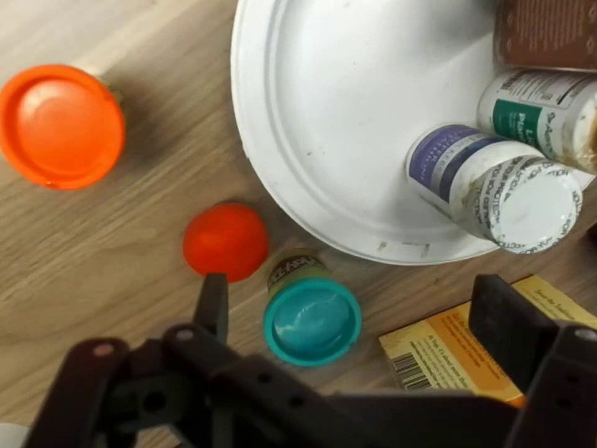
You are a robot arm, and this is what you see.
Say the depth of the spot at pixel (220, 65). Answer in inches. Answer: 9.1 inches.
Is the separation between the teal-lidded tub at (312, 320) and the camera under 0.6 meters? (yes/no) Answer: Yes.
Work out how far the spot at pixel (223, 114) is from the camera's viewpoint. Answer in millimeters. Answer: 241 millimeters.
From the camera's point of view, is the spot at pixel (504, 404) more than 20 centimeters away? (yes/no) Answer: No.
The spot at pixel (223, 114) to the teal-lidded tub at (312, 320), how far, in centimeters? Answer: 11.8 centimeters.
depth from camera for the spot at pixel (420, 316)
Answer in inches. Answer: 12.1 inches.
